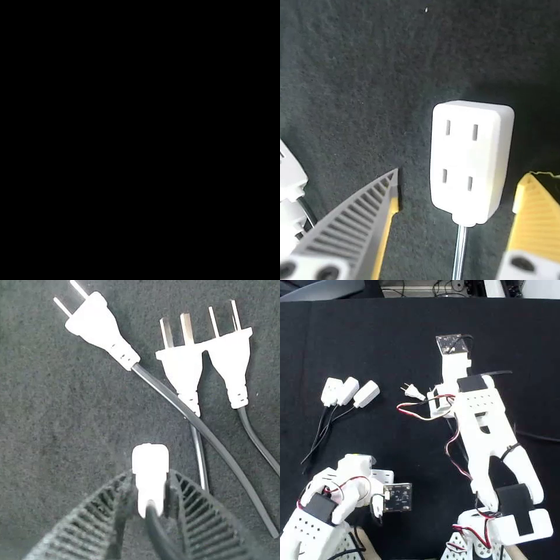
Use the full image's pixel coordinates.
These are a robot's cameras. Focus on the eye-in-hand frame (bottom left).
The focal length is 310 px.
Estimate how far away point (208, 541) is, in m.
0.093
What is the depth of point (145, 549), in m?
0.190
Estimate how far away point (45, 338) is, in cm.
17.1
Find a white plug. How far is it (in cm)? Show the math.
Location: (151, 472)
Edges: (135, 480), (166, 480)
Size in pixels = 166 - 135 = 31 px
Physical size ~ 1.3 cm
Depth = focal length * physical size / size in pixels = 310 * 1.3 / 31 = 13.0 cm
